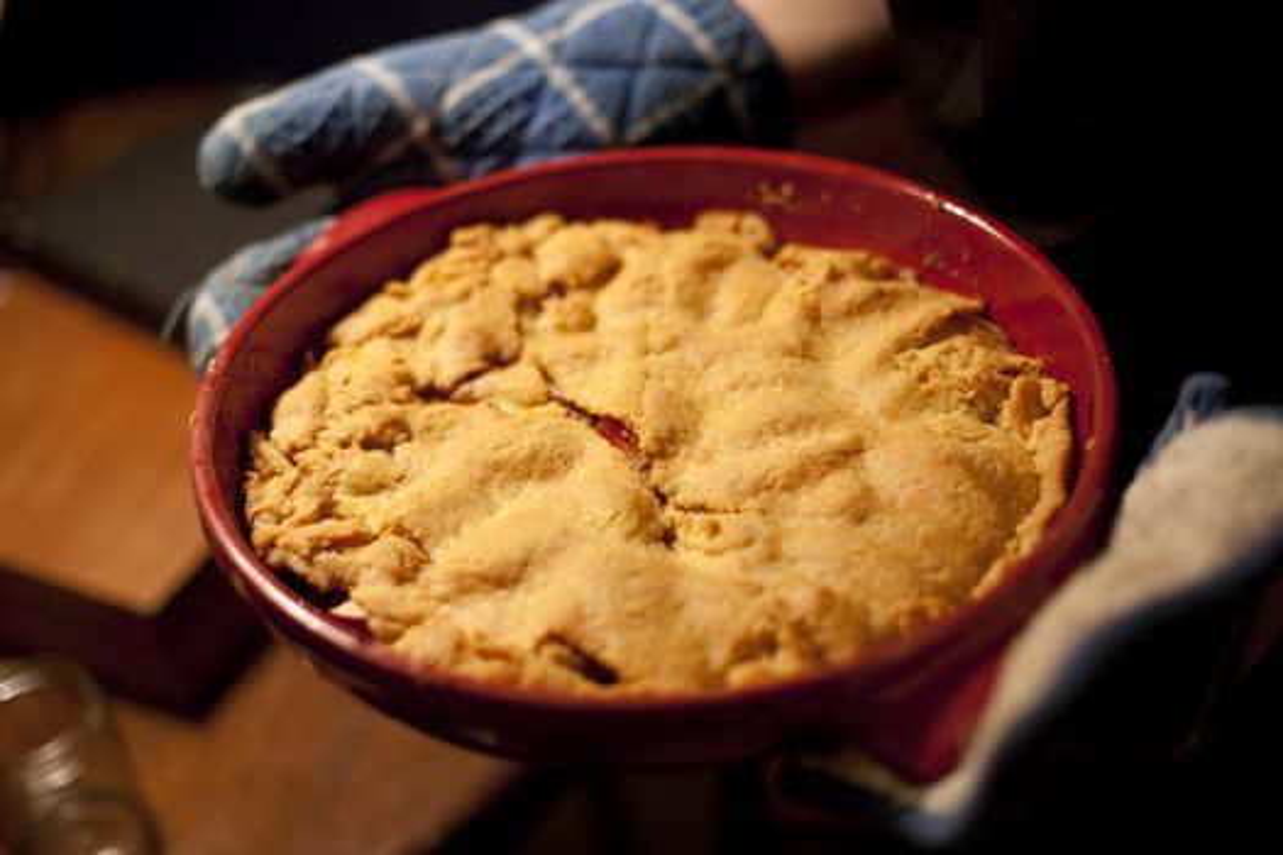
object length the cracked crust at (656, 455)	24 cm
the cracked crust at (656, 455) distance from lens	57 cm
